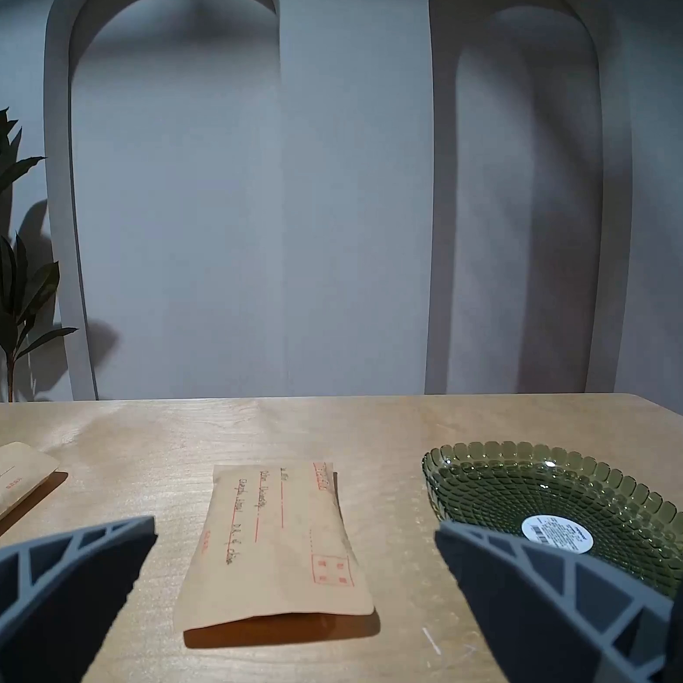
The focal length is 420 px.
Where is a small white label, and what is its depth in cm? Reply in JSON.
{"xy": [563, 533], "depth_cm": 25.8}
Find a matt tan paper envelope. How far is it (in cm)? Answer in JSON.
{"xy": [272, 552], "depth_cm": 22.3}
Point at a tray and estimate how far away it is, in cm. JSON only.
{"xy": [493, 485], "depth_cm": 31.8}
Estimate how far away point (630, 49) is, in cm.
117.4
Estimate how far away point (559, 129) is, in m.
1.45
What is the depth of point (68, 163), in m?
1.42
